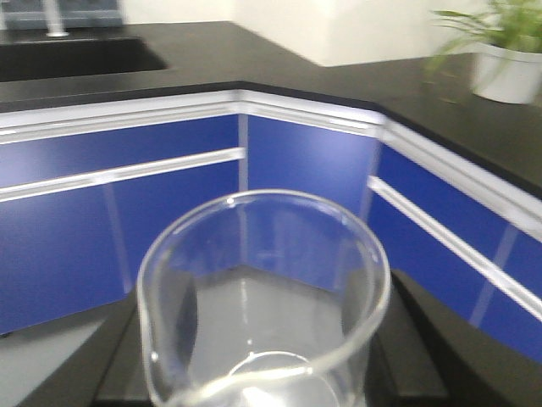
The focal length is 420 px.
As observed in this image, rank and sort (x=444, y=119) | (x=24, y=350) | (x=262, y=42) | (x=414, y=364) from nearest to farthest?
(x=414, y=364) < (x=444, y=119) < (x=24, y=350) < (x=262, y=42)

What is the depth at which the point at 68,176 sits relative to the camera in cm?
106.0

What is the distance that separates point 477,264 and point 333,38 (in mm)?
728

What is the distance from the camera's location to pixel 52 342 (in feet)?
4.109

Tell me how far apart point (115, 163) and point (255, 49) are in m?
0.597

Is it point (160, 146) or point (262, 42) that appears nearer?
point (160, 146)

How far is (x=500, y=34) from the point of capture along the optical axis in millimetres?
995

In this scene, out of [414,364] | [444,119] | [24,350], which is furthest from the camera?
[24,350]

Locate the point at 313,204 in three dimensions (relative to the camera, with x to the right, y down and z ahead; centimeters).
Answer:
(1.2, 0.4, 11.6)

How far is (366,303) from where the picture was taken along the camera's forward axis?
0.095 meters

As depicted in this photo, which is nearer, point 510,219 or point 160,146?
point 510,219

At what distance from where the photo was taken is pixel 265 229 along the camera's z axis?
0.401 ft

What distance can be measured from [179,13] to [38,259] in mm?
1072

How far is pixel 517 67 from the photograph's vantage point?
0.992 m

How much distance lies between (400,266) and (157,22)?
1.289 m

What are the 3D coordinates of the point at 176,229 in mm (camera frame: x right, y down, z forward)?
(-24, 10, 110)

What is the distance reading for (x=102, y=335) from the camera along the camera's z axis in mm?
87

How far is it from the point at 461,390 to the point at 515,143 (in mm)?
915

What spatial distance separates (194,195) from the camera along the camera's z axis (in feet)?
4.133

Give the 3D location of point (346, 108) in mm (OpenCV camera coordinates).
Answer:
(194, -206, 1066)

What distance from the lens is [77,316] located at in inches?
52.40

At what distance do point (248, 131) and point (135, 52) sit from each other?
566 mm

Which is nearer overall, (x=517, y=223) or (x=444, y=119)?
(x=517, y=223)
